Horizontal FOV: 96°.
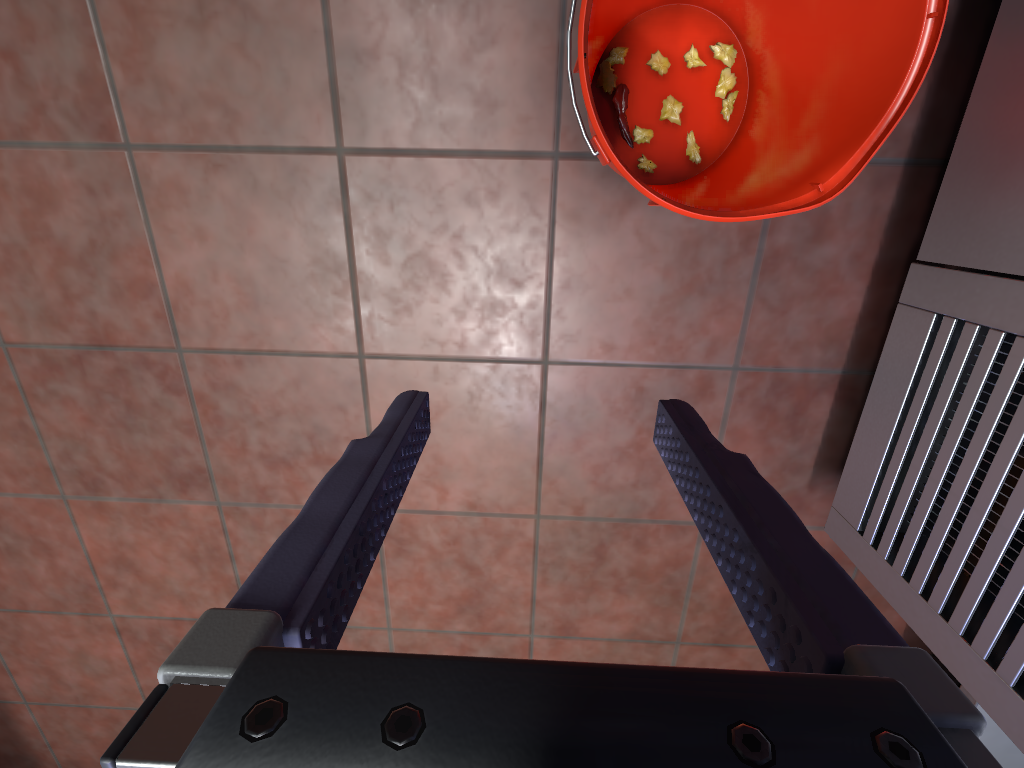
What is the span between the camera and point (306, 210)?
67.2 centimetres

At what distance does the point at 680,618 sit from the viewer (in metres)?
0.930

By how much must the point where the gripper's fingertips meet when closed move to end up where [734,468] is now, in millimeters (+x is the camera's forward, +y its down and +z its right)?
(-48, 10, 47)

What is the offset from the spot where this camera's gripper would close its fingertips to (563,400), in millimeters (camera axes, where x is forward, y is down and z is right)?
(598, 16, 74)

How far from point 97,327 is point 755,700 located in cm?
99.6

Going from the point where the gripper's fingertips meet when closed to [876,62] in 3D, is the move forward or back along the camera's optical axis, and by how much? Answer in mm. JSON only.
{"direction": "forward", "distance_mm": 239}

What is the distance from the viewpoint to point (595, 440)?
0.791 metres

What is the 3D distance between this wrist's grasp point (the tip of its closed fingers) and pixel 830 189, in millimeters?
404

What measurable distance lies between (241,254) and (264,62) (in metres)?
0.258

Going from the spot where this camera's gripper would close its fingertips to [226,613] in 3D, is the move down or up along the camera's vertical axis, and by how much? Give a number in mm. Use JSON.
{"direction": "down", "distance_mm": 24}

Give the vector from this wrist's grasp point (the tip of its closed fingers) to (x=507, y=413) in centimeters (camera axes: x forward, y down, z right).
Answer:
(61.1, 3.8, -1.8)

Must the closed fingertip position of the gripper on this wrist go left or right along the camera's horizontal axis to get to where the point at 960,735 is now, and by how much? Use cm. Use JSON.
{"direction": "right", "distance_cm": 4.8}

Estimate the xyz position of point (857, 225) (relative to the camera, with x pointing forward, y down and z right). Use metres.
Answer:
(0.651, -0.223, 0.486)

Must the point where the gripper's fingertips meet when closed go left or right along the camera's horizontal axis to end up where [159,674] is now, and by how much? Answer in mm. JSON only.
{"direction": "left", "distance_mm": 59}

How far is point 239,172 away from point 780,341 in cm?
83.7

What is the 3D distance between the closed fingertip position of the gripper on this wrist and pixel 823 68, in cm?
54.0

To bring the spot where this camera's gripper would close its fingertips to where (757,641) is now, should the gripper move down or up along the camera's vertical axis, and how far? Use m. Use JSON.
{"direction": "down", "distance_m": 0.039}

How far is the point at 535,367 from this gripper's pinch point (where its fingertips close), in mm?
581

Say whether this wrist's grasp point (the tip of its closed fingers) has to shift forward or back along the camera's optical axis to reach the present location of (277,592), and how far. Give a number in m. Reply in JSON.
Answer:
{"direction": "back", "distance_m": 0.089}

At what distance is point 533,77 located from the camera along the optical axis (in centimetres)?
60.1
